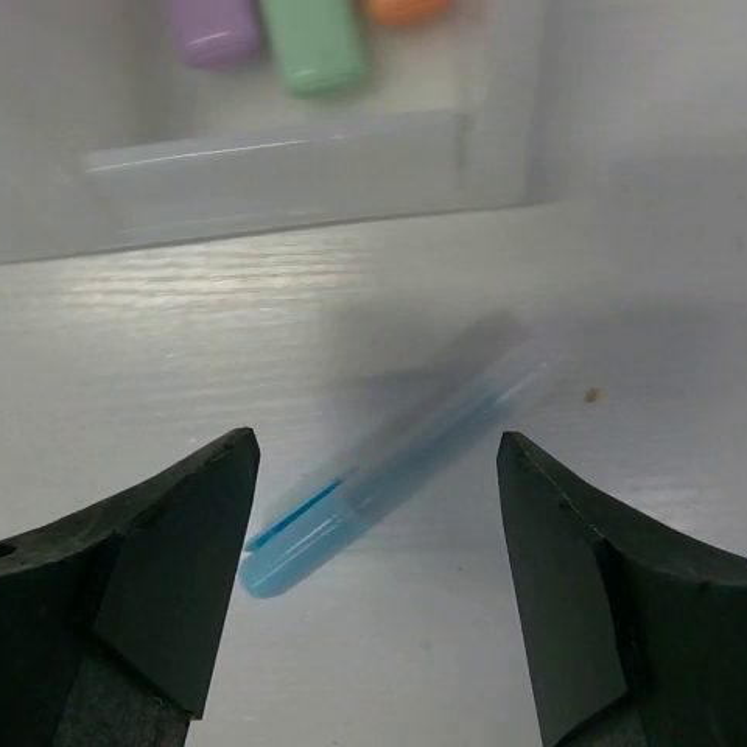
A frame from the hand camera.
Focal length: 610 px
**Distance from the jaw tips to the blue marker @ x=385, y=469 along the approach axis?**
About 0.022 m

